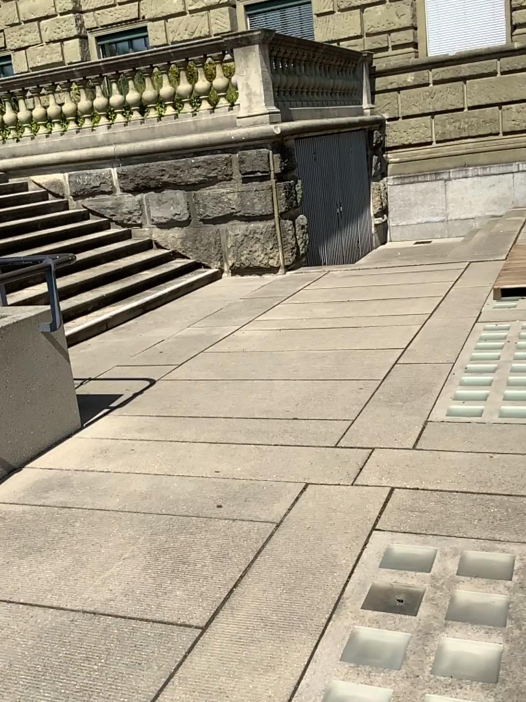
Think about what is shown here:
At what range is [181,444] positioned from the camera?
4.19 meters

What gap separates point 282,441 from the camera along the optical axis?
409cm

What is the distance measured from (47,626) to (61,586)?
257 mm

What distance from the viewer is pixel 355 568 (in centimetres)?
277

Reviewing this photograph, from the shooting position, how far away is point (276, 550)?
2978mm

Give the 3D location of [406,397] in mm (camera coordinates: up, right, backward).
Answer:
(-272, 830, -4493)

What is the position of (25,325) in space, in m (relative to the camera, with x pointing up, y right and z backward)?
(0.15, -1.35, -4.35)

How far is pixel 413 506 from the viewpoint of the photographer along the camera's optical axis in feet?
10.5

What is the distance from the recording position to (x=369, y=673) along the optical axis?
7.23ft

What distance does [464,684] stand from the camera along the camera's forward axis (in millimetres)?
2144

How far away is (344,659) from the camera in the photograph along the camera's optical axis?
2.29 m

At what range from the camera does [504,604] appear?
8.04 feet

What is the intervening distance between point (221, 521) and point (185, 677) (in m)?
1.01

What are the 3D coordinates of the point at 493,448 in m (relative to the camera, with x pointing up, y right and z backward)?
(-0.47, 1.10, -3.70)
